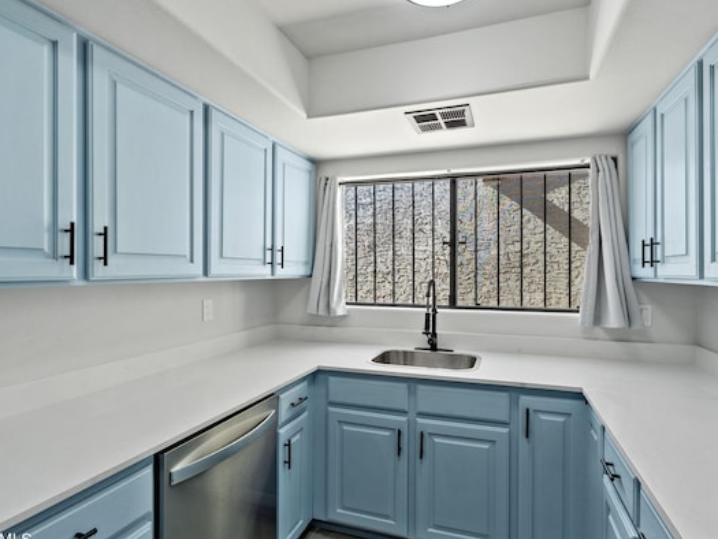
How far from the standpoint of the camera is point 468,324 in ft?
8.54

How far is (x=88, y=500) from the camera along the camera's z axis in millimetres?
1025

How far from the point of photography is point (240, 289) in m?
2.67

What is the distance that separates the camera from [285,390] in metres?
1.91

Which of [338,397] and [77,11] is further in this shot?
[338,397]

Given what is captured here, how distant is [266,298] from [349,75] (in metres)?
1.59

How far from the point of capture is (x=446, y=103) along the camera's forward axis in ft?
6.22

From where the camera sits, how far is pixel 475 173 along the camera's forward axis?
2.72 metres

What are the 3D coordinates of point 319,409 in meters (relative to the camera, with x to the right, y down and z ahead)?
(-0.21, 0.73, 2.17)

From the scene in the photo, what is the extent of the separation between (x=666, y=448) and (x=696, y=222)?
814 millimetres

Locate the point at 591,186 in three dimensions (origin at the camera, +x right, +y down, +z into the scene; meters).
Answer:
(1.33, -0.47, 2.34)

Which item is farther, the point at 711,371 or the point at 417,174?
the point at 417,174

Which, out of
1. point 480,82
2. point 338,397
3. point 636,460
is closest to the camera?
point 636,460

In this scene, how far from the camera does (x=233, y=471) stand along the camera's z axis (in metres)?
1.52

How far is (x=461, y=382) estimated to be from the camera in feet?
6.35

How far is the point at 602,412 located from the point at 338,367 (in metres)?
1.19

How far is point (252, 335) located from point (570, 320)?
1.99m

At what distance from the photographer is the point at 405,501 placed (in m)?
2.03

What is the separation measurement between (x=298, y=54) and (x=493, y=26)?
919 mm

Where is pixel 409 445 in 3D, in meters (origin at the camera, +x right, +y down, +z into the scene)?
(0.25, 0.87, 2.02)

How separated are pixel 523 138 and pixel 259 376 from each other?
196 cm

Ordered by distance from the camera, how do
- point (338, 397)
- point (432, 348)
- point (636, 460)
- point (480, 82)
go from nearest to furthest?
point (636, 460), point (480, 82), point (338, 397), point (432, 348)

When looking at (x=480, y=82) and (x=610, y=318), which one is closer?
(x=480, y=82)
